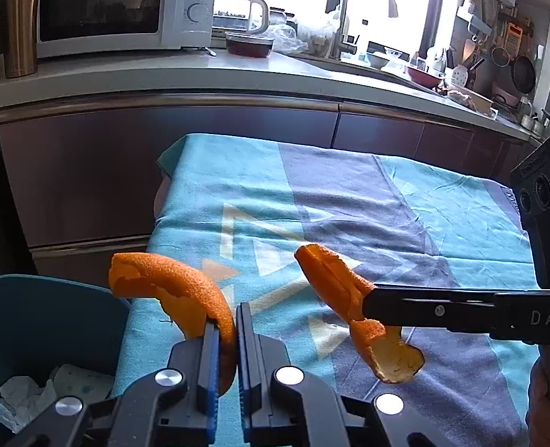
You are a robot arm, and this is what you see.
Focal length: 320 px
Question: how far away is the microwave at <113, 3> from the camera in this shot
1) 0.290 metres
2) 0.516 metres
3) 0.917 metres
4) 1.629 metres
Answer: 2)

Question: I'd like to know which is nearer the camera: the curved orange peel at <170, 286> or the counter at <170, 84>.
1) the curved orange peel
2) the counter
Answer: 1)

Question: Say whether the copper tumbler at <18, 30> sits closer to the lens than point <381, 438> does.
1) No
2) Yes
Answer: 1)

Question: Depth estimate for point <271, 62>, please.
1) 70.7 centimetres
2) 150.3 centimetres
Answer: 1)

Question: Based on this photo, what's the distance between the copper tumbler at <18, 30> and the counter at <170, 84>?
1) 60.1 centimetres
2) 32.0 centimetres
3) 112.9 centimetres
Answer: 2)

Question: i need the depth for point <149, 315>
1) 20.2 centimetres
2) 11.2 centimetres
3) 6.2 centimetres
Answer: 1)

